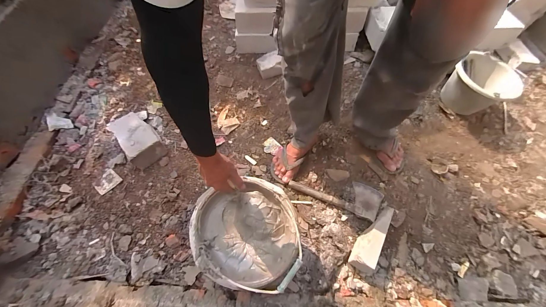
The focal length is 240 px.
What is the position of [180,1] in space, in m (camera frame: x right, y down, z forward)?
(-0.101, -0.167, 0.260)

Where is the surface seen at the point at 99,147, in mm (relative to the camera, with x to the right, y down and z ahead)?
(-674, -24, 919)

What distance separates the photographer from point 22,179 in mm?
789

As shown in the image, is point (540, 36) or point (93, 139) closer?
point (93, 139)

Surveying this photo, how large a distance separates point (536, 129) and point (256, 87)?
1128mm

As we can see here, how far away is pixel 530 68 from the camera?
3.532 feet

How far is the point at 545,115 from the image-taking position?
0.965m

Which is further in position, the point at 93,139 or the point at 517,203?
the point at 93,139

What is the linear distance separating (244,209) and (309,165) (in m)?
0.332

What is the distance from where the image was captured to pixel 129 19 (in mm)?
1230

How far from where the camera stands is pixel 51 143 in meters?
0.889

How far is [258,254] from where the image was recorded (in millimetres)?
623

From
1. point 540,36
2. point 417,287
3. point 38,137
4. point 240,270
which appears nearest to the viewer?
point 240,270

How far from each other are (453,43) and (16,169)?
129.6 centimetres

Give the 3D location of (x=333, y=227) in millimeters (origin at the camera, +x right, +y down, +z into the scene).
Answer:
(191, 234, 745)

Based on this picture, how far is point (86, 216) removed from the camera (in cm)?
77.4

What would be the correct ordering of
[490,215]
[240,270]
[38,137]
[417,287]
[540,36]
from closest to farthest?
[240,270], [417,287], [490,215], [38,137], [540,36]

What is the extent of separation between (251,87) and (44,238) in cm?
89.2

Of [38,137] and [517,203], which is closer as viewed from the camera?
[517,203]

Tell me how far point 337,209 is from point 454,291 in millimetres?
383

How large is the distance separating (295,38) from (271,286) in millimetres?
563

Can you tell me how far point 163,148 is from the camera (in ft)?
2.909

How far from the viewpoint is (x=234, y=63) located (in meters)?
1.149
